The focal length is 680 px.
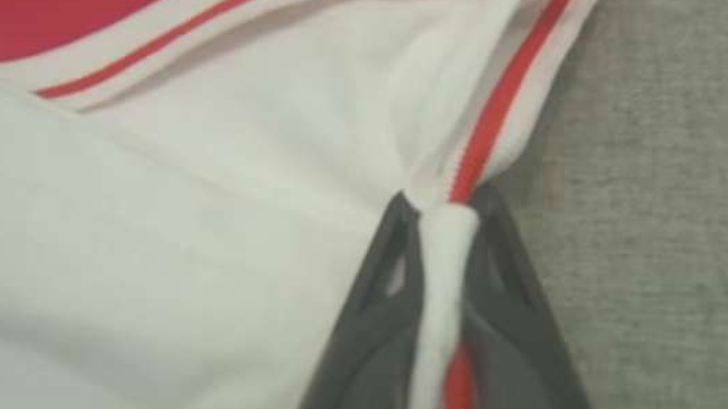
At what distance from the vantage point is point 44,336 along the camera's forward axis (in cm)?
10.4

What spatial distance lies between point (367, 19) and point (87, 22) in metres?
0.060

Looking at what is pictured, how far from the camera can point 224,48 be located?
0.122 m

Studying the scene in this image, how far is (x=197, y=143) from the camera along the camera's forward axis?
11.7 cm

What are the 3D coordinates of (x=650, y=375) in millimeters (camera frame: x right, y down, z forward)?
(40, 24, 93)

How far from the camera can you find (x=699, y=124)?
0.108m

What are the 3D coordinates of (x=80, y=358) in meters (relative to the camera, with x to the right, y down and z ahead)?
(-0.040, 0.022, 0.103)

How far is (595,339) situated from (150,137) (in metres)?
0.080

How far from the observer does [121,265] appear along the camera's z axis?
0.105 metres

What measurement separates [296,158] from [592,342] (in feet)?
0.176

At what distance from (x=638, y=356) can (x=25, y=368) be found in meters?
0.089

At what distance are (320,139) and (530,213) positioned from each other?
36mm

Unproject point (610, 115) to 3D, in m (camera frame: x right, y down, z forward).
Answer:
(0.042, -0.015, 0.112)

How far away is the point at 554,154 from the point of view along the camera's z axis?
112 millimetres

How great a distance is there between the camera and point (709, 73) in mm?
112

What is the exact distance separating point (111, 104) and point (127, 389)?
5.1 centimetres

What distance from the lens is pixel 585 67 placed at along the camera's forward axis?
0.387 ft

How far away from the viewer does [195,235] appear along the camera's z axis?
0.349 feet
